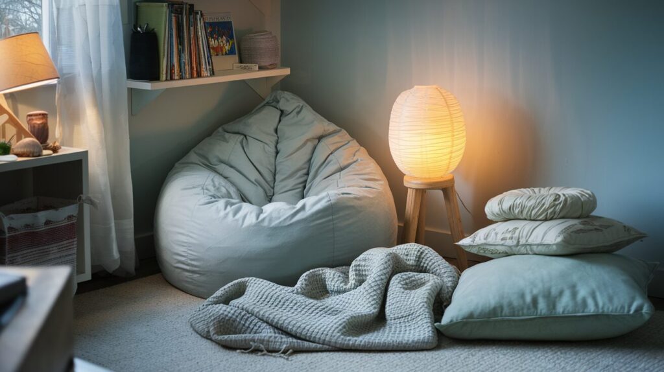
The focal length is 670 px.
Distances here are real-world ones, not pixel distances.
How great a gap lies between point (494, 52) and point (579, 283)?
118 centimetres

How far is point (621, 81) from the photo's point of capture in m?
2.63

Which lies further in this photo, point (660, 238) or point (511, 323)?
point (660, 238)

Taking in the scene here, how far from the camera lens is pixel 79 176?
2453 mm

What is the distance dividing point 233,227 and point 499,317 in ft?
3.30

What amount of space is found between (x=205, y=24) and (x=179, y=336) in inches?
57.2

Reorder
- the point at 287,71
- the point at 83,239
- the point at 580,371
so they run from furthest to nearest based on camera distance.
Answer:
1. the point at 287,71
2. the point at 83,239
3. the point at 580,371

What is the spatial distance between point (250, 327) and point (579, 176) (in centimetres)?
151

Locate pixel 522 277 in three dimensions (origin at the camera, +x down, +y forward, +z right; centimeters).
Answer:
(30, 219, 62)

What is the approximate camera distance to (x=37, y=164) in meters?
2.21

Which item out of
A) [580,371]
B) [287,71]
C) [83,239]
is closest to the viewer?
[580,371]

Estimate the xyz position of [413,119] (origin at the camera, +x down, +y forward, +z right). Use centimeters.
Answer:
(-27, 274, 33)

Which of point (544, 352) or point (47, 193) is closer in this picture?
point (544, 352)

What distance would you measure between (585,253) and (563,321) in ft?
1.07

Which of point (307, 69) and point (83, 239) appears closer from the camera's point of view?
point (83, 239)

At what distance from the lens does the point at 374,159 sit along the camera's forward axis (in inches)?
133

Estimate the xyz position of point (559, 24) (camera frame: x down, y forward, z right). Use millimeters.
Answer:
(-659, 2738, 926)

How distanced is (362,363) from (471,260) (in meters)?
1.22

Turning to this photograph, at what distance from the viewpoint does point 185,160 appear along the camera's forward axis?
9.82ft

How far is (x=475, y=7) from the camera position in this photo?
9.59 ft

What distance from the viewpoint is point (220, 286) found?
252cm

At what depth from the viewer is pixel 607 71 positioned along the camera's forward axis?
8.71ft

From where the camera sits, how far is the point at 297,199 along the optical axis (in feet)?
9.91
